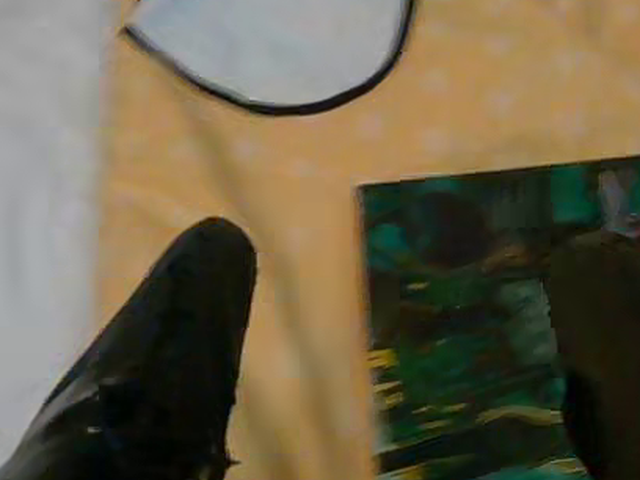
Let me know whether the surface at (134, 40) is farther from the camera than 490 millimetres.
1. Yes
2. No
2
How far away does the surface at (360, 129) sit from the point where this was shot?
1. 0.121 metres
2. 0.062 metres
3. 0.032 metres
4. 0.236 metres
4
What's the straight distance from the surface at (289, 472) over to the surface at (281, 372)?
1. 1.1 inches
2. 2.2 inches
1
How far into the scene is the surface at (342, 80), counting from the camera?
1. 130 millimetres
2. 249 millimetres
2
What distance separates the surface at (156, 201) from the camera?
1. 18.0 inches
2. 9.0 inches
2
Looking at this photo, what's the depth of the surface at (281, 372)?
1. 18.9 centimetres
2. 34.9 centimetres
1
